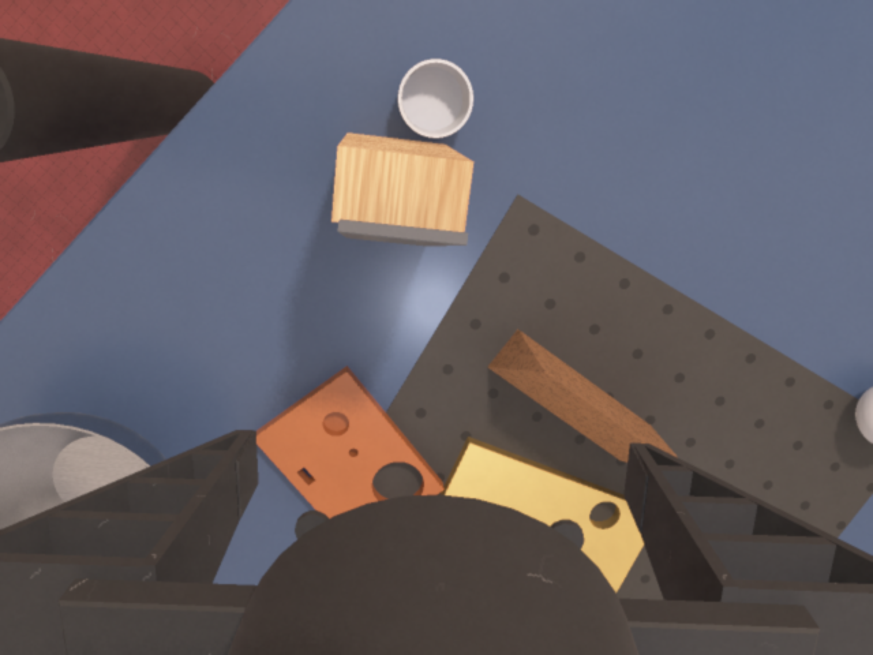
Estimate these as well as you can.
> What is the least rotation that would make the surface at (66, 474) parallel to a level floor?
around 0 degrees
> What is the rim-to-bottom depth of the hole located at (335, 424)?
around 0.01 metres
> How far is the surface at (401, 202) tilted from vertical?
around 90 degrees
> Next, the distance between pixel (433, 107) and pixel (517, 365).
around 0.20 metres
